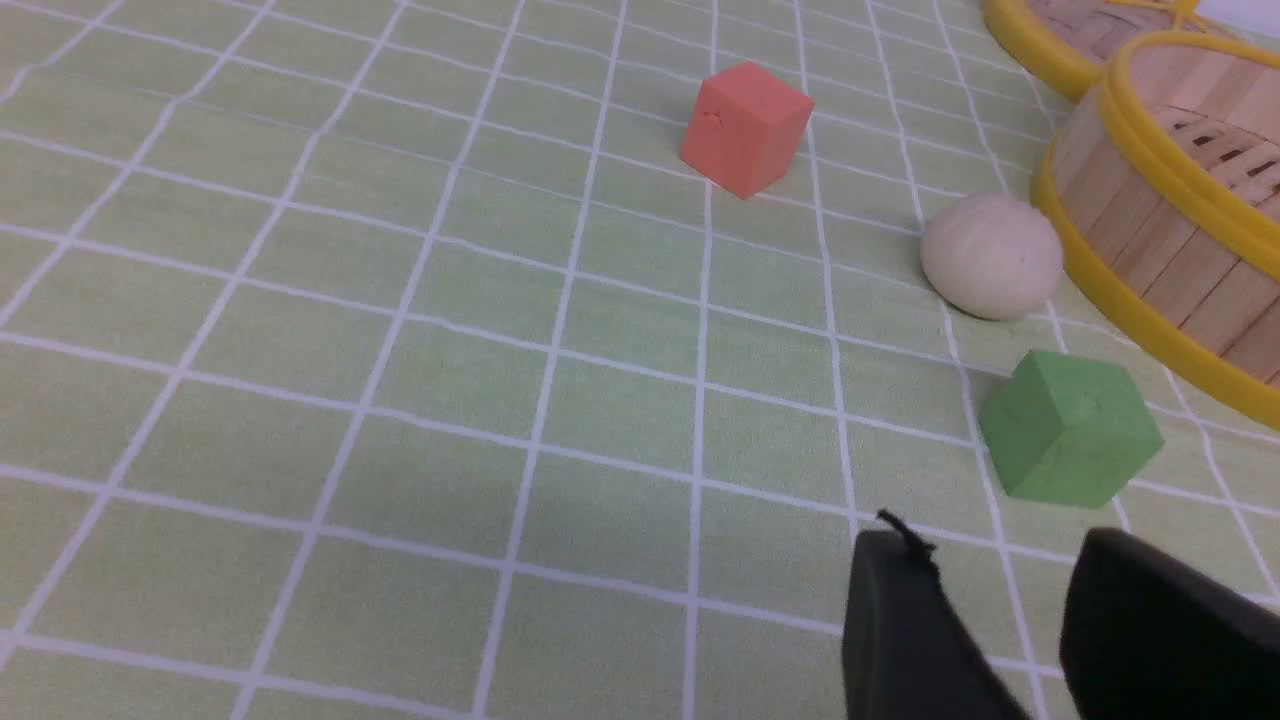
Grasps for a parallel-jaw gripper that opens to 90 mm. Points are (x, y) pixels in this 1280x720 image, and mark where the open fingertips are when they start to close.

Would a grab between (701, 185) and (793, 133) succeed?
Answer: Yes

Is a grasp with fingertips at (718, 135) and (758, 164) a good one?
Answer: No

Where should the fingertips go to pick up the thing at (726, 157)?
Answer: [[685, 114], [793, 186]]

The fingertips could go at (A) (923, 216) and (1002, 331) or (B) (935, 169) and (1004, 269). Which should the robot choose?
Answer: A

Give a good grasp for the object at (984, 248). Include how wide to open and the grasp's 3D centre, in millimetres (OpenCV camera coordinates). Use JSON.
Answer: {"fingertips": [[889, 216], [1067, 340]], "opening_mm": 84, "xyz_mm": [130, -38, 355]}

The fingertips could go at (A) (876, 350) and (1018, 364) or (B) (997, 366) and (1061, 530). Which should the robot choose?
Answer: B

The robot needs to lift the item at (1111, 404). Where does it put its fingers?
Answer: [[963, 430], [1138, 477]]

